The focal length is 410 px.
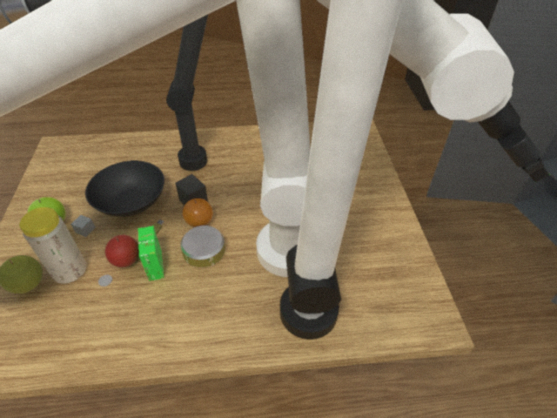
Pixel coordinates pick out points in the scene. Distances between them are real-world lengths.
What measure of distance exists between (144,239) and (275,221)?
0.821 feet

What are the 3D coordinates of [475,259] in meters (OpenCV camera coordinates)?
(0.872, 0.225, 1.824)

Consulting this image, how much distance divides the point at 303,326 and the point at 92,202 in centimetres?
51.9

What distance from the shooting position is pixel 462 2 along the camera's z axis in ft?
7.07

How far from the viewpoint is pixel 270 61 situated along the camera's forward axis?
0.50 m

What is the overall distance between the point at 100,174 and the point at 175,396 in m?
0.88

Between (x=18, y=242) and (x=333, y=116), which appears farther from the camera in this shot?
(x=18, y=242)

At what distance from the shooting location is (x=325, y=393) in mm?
1428

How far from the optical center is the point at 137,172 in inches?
37.58

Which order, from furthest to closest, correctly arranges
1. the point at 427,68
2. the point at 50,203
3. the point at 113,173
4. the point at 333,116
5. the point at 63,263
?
the point at 113,173
the point at 50,203
the point at 63,263
the point at 427,68
the point at 333,116

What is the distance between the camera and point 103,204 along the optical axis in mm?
900

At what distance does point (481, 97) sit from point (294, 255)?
34.1 centimetres

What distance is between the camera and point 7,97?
14.45 inches

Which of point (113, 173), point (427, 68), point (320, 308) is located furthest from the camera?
point (113, 173)

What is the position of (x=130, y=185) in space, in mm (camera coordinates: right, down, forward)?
(-341, -53, 954)

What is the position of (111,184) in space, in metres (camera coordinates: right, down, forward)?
(-0.380, -0.056, 0.939)

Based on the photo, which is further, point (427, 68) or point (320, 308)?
point (320, 308)

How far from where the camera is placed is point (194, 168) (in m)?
0.99

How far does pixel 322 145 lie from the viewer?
43.9 cm

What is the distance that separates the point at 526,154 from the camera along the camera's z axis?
584mm

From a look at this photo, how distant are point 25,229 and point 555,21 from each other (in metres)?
1.72

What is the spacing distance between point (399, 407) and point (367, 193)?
2.827 feet
